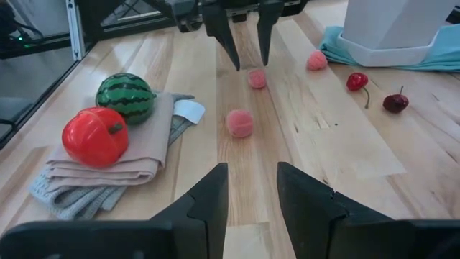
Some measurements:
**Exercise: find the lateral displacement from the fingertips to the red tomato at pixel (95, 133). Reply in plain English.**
Measured left/right from the fingertips, the red tomato at pixel (95, 133) sits 5.4 inches to the left.

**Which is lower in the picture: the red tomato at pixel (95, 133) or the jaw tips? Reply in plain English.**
The jaw tips are lower in the picture.

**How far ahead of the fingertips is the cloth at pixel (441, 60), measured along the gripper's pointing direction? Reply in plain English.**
The along-axis distance from the fingertips to the cloth at pixel (441, 60) works out to 8.6 inches.

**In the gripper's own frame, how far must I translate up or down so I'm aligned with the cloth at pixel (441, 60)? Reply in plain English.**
For the arm to point straight at the cloth at pixel (441, 60), its up/down shift in the gripper's frame is 1.4 inches up.

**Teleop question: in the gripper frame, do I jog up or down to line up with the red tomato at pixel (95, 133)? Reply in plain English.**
To aim directly at the red tomato at pixel (95, 133), the end effector must shift, in its own frame, down.

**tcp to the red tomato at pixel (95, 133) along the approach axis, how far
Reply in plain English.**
The forward offset of the red tomato at pixel (95, 133) from the gripper's fingertips along the tool axis is 4.1 inches.

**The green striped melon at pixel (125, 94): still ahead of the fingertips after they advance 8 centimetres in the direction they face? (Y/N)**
Y

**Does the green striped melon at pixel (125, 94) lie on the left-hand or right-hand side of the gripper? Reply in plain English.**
To line up with the green striped melon at pixel (125, 94), the gripper must shift left.

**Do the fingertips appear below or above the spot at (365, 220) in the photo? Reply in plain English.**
In the photo, the fingertips are above the spot at (365, 220).

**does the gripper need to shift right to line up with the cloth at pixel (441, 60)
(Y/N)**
Y

